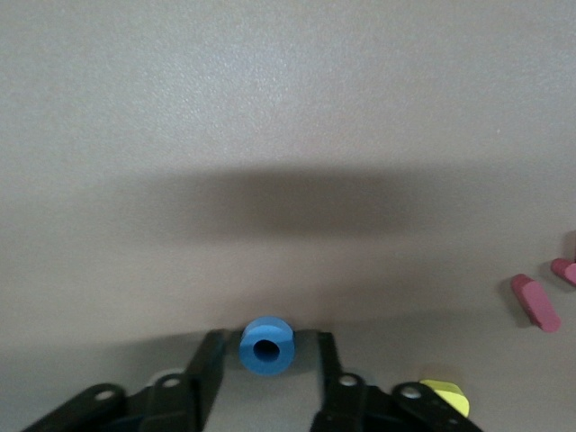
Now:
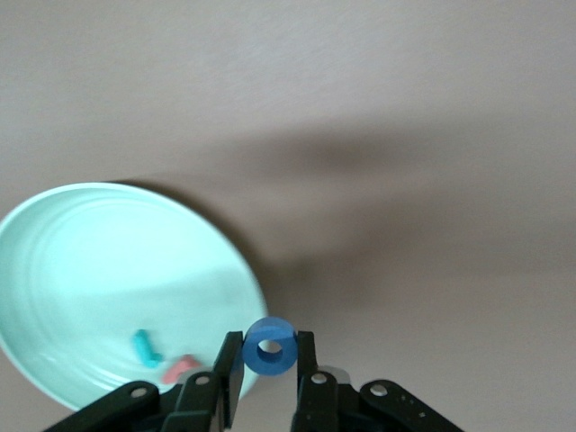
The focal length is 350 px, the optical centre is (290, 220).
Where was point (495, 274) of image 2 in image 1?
[219, 325]
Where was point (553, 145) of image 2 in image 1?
[273, 125]
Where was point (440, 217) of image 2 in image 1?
[119, 228]
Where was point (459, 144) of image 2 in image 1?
[131, 112]
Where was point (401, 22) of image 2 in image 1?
out of view
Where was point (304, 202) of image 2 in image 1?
out of view
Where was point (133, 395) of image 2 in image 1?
on the gripper
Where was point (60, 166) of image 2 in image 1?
out of view
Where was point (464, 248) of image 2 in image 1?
[165, 281]
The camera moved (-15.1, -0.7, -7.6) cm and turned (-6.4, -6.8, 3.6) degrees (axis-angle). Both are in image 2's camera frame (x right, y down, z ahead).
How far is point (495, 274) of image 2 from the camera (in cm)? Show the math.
In image 1: (219, 325)
Lens distortion: small
Without the rotation = (219, 325) rotated by (6.4, 6.8, -3.6) degrees = (268, 285)
Disparity in x = 268 - 495 = -227 px
Pixels from centre = 268 - 290 = -22 px
Depth = (focal length × move right - pixels from centre × move ahead) / disparity = (350 × (-15.1) - (-22) × (-7.6)) / (-227) = (-5285 - 167.2) / (-227) = -5452.2 / (-227) = 24.0 cm
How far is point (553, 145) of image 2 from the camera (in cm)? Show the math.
In image 1: (273, 125)
Lens distortion: small
Without the rotation = (273, 125) rotated by (6.4, 6.8, -3.6) degrees = (307, 81)
Disparity in x = 307 - 553 = -246 px
Pixels from centre = 307 - 290 = 17 px
Depth = (focal length × move right - pixels from centre × move ahead) / disparity = (350 × (-15.1) - 17 × (-7.6)) / (-246) = (-5285 - (-129.2)) / (-246) = -5155.8 / (-246) = 21.0 cm
